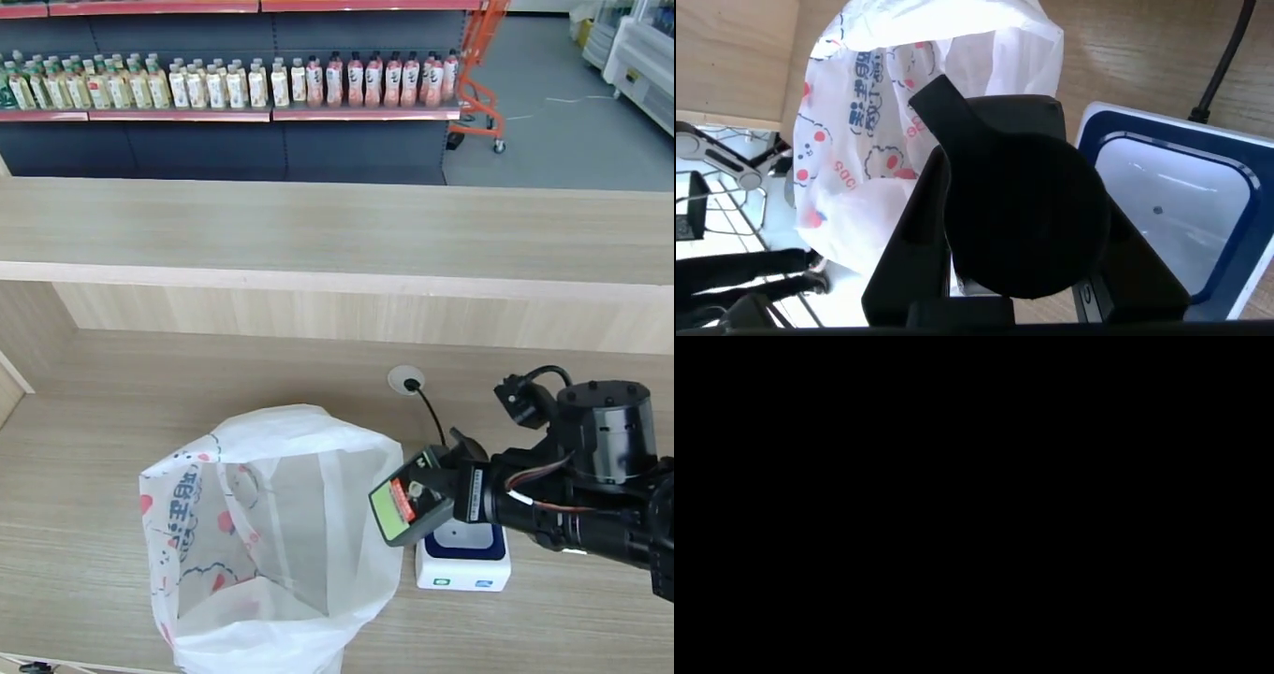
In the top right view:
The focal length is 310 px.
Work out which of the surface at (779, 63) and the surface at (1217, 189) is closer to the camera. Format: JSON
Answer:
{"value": "surface at (1217, 189)"}
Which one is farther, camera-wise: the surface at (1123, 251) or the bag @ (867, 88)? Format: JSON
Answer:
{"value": "bag @ (867, 88)"}
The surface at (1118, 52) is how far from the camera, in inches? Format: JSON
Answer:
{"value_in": 8.5}
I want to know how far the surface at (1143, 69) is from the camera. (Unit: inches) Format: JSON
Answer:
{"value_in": 8.1}
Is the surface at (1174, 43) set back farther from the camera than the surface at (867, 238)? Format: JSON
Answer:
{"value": false}
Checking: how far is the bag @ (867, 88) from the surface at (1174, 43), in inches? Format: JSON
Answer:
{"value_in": 12.0}
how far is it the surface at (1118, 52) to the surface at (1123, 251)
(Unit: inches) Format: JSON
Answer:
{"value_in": 7.2}
